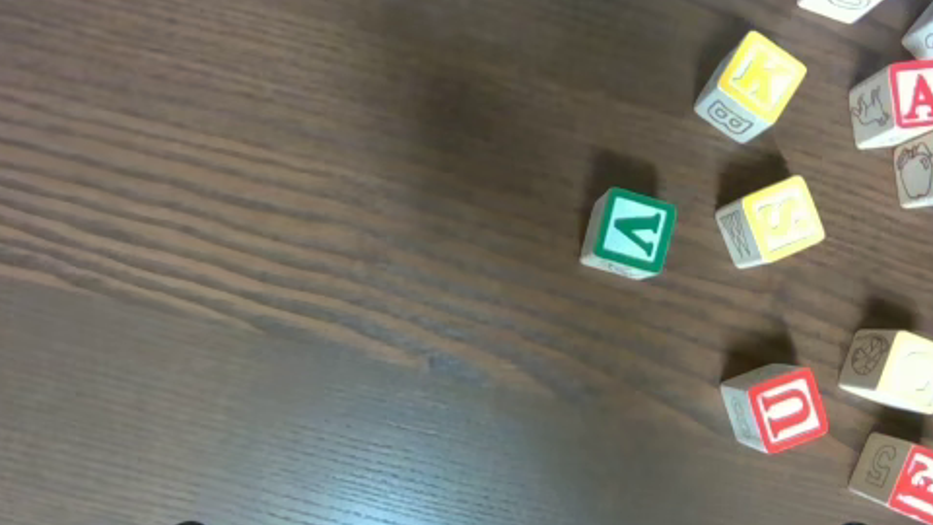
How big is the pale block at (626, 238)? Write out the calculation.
True span ≈ 3.4 cm
Edge pixels: (617, 272), (640, 194)
Apparent span = √((640 − 617)² + (272 − 194)²) = 81 px
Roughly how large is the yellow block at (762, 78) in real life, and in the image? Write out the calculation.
True span ≈ 3.0 cm
Edge pixels: (731, 57), (789, 96)
Apparent span = √((789 − 731)² + (96 − 57)²) = 70 px
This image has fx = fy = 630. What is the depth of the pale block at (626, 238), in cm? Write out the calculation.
Distance = focal length × true span ÷ apparent span = 630 × 3.4 ÷ 81 = 26.4 cm
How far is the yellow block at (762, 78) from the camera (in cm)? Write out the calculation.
Distance = focal length × true span ÷ apparent span = 630 × 3.0 ÷ 70 = 27.0 cm
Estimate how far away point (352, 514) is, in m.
0.286
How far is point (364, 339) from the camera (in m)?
0.286
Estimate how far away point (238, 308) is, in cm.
28.1
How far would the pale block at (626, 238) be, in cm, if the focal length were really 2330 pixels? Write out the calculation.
Distance = focal length × true span ÷ apparent span = 2330 × 3.4 ÷ 81 = 97.8 cm
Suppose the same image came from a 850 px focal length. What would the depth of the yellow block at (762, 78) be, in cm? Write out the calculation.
Distance = focal length × true span ÷ apparent span = 850 × 3.0 ÷ 70 = 36.4 cm
